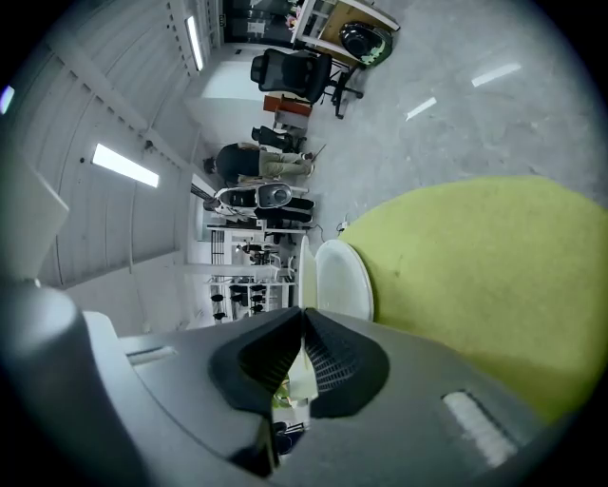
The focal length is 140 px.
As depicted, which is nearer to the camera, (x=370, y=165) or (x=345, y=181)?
(x=370, y=165)

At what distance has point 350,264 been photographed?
154mm

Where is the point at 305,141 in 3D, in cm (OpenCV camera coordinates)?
(1.5, -204.1, 266.8)

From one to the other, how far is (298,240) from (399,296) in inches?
110.57

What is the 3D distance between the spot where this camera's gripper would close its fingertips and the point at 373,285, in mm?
75

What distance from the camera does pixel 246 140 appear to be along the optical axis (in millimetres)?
3440

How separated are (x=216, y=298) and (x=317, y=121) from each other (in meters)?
3.844

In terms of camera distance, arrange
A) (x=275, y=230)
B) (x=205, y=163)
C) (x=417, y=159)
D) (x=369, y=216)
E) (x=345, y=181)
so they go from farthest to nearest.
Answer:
(x=205, y=163), (x=275, y=230), (x=345, y=181), (x=417, y=159), (x=369, y=216)

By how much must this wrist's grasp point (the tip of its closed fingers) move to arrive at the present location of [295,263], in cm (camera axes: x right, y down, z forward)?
(-18.0, 47.4, 293.6)

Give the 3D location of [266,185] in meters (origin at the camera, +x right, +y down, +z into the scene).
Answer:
(-0.494, -0.690, 1.770)

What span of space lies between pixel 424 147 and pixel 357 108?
36.56 inches

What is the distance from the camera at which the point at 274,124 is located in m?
2.489

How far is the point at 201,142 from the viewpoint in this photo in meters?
3.243

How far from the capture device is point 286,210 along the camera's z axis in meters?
2.080

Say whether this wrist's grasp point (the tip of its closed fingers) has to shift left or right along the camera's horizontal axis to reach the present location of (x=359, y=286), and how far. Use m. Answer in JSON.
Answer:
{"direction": "right", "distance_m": 0.064}

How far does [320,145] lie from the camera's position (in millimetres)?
1933

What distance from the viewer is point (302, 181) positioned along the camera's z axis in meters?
2.785

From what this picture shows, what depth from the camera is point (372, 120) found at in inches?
35.83

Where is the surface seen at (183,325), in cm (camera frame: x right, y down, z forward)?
(-300.6, 215.3, 263.8)

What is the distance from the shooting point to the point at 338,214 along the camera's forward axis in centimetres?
146.3

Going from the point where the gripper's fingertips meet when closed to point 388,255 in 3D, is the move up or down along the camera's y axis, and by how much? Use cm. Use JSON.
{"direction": "up", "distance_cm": 3.9}

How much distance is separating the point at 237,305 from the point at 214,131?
4.510m

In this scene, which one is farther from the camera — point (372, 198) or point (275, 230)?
point (275, 230)

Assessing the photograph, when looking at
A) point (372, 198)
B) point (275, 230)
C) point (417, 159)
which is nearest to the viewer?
point (417, 159)

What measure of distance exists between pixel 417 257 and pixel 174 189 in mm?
3983

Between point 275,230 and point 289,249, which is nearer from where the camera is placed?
point 275,230

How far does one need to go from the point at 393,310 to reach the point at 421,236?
62 millimetres
